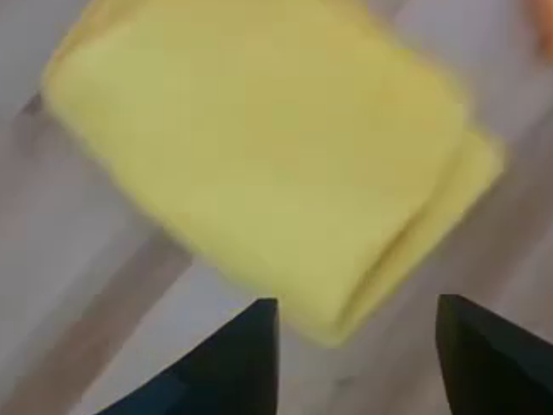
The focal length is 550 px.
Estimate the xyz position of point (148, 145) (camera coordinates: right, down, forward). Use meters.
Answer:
(-0.067, -0.033, 0.297)

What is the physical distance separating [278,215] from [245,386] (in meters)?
0.202

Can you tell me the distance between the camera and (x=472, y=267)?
0.265 meters

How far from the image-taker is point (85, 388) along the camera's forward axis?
273 millimetres

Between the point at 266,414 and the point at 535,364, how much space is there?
0.042 meters

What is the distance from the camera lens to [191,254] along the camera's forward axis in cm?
28.3

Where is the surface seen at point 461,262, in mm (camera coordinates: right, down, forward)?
(91, 27, 266)

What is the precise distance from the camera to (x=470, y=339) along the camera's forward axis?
0.278 feet

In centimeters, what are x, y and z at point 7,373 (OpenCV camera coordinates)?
(-13.5, 8.4, 28.0)

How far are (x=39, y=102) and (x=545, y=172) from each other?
273 millimetres

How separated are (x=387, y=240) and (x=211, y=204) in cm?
8.9

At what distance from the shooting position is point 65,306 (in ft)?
0.933

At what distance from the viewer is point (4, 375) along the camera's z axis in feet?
0.919

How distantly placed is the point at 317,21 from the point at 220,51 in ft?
0.179

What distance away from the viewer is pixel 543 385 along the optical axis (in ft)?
0.214

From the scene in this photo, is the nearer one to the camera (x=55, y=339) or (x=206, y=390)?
(x=206, y=390)

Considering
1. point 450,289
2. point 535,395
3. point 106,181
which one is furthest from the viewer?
point 106,181

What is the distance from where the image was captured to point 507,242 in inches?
10.45

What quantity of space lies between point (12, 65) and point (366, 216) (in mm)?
217

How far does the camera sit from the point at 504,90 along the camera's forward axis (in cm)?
28.4

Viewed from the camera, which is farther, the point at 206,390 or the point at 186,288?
the point at 186,288

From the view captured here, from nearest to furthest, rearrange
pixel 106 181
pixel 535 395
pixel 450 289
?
pixel 535 395
pixel 450 289
pixel 106 181
